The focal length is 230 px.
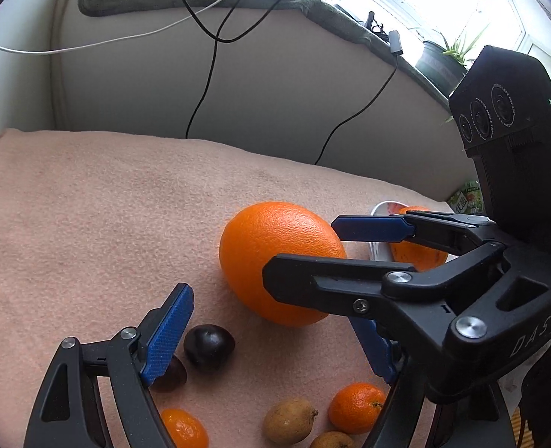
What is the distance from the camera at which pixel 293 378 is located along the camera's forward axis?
0.388 ft

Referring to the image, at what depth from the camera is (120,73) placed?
21.8cm

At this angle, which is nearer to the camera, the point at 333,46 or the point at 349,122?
the point at 333,46

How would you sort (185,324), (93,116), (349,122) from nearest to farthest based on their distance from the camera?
(185,324), (93,116), (349,122)

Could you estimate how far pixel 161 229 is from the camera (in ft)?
0.466

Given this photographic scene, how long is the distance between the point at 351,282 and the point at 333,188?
7.85 inches

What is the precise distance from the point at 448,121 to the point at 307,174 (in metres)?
0.452

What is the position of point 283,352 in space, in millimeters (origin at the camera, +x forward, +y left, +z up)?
(127, -6, -80)

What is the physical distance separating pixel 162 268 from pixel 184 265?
1.5 cm

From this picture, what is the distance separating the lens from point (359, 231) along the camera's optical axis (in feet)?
0.524

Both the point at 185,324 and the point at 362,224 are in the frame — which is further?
the point at 362,224

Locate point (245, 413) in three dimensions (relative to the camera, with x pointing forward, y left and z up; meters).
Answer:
(0.096, 0.016, -0.105)

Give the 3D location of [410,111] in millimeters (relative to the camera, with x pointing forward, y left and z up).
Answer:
(381, -283, 233)

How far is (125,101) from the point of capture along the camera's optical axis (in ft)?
0.837

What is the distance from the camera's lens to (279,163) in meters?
0.242

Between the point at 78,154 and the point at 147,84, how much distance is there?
173 millimetres

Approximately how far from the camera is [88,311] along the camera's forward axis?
9.1cm

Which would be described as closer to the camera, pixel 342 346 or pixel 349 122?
pixel 342 346

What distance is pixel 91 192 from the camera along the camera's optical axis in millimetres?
131

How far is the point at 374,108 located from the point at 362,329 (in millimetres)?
410

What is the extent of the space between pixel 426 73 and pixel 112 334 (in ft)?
2.287

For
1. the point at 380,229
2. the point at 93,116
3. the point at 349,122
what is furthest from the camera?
the point at 349,122

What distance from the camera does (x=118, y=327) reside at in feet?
0.314
